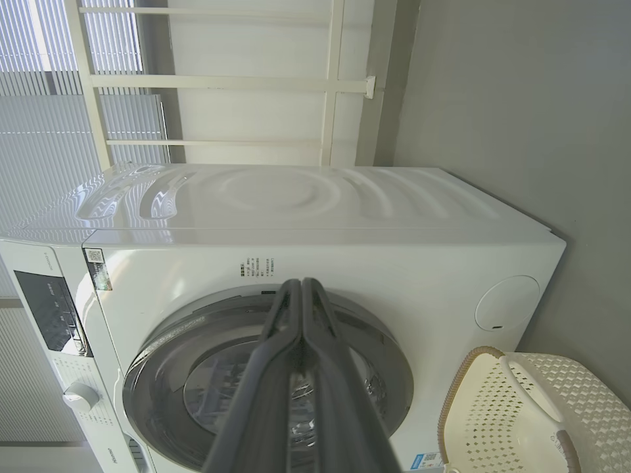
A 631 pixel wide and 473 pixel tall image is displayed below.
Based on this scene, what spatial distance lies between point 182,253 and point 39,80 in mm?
1116

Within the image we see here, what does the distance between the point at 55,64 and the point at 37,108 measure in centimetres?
16.9

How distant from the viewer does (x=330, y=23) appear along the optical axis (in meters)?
1.008

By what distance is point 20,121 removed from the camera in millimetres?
1021

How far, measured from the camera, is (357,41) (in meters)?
1.091

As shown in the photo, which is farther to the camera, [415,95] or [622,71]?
[415,95]

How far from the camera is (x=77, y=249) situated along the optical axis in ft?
1.191

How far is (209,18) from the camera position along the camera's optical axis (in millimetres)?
976

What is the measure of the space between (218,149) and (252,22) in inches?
16.67

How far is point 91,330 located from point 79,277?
8.2 cm

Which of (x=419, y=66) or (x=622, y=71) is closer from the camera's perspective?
(x=622, y=71)

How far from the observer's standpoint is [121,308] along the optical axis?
0.394 meters

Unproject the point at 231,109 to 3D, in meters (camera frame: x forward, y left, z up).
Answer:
(1.105, 0.295, 0.443)

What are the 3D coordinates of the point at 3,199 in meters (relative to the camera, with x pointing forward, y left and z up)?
(1.116, 1.187, 0.142)

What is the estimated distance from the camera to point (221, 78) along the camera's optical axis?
1.029 meters

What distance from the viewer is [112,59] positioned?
3.160 feet

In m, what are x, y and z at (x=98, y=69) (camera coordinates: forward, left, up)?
(0.968, 0.692, 0.535)

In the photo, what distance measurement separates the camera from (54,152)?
1080 millimetres

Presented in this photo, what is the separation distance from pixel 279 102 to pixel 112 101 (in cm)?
55.8

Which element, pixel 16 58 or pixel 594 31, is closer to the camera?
pixel 594 31

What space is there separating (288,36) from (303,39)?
50 millimetres
